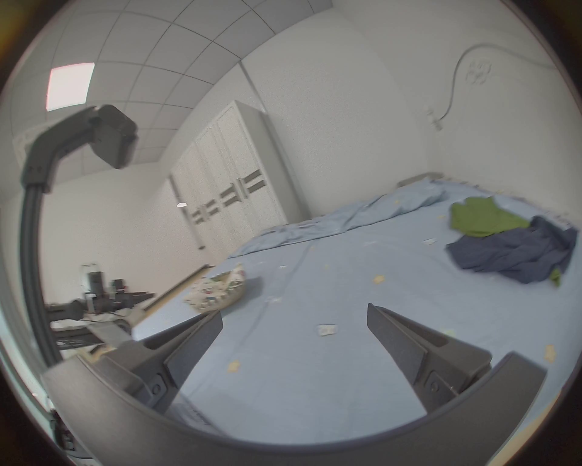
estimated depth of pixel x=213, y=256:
7.7 feet
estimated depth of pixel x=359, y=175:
5.4 feet
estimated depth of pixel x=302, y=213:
6.8 feet
